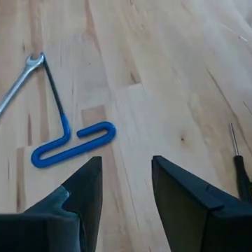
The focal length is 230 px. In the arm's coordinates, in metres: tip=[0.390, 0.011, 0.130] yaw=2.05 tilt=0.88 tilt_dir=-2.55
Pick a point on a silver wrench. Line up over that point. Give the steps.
Silver wrench: pixel (12, 91)
Going straight down, the gripper lands at: (136, 212)
Gap right in the image ≈ -0.164 m
Gap up in the image ≈ 0.162 m
Image right, in the arm's axes = (cos(yaw), sin(yaw)) = (cos(2.05), sin(2.05)) = (-0.461, 0.887)
Image up, in the arm's axes = (-sin(yaw), cos(yaw)) = (-0.887, -0.461)
Move = gap right × image right + gap up × image up = -0.164 × (-0.461, 0.887) + 0.162 × (-0.887, -0.461) = (-0.068, -0.220) m
Goal = tip + move = (0.390, 0.011) + (-0.068, -0.220) = (0.322, -0.209) m
Distance to move = √((-0.068)² + (-0.220)²) = 0.230 m
Lined up before moving (within 0.02 m)? 0.230 ≥ 0.02, so no
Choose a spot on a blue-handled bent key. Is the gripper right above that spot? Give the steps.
Blue-handled bent key: pixel (82, 148)
Going straight down, the gripper lands at: (136, 212)
Gap right in the image ≈ -0.058 m
Gap up in the image ≈ 0.071 m
Image right, in the arm's axes = (cos(yaw), sin(yaw)) = (cos(2.05), sin(2.05)) = (-0.461, 0.887)
Image up, in the arm's axes = (-sin(yaw), cos(yaw)) = (-0.887, -0.461)
Move = gap right × image right + gap up × image up = -0.058 × (-0.461, 0.887) + 0.071 × (-0.887, -0.461) = (-0.036, -0.084) m
Goal = tip + move = (0.390, 0.011) + (-0.036, -0.084) = (0.354, -0.073) m
Distance to move = √((-0.036)² + (-0.084)²) = 0.091 m
Lined up (within 0.02 m)? 0.091 ≥ 0.02, so no
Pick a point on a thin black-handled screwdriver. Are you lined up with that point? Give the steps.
Thin black-handled screwdriver: pixel (239, 168)
Going straight down, the gripper lands at: (136, 212)
Gap right in the image ≈ 0.110 m
Gap up in the image ≈ 0.040 m
Image right, in the arm's axes = (cos(yaw), sin(yaw)) = (cos(2.05), sin(2.05)) = (-0.461, 0.887)
Image up, in the arm's axes = (-sin(yaw), cos(yaw)) = (-0.887, -0.461)
Move = gap right × image right + gap up × image up = 0.110 × (-0.461, 0.887) + 0.040 × (-0.887, -0.461) = (-0.086, 0.079) m
Goal = tip + move = (0.390, 0.011) + (-0.086, 0.079) = (0.304, 0.090) m
Distance to move = √((-0.086)² + 0.079²) = 0.117 m
Lined up (within 0.02 m)? 0.117 ≥ 0.02, so no
